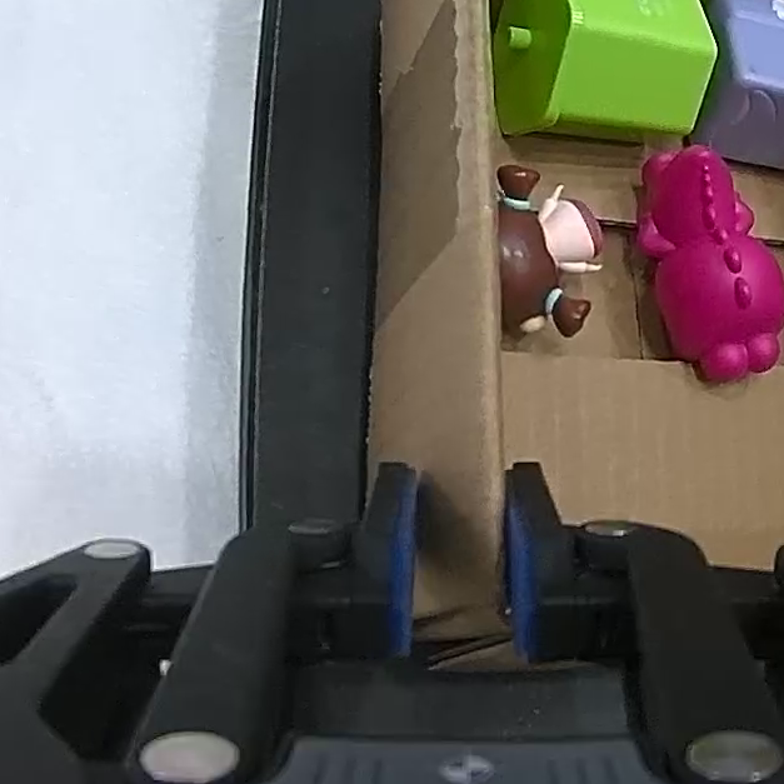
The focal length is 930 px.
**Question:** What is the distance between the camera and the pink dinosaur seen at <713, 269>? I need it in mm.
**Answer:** around 247 mm

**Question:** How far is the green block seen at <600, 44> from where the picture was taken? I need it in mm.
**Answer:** around 246 mm

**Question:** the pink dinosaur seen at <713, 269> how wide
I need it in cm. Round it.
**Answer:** around 4 cm

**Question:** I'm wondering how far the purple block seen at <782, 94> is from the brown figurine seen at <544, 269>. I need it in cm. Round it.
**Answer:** around 10 cm

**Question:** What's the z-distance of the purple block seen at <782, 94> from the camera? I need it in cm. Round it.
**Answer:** around 27 cm

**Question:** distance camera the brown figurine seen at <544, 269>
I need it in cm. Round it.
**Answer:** around 24 cm

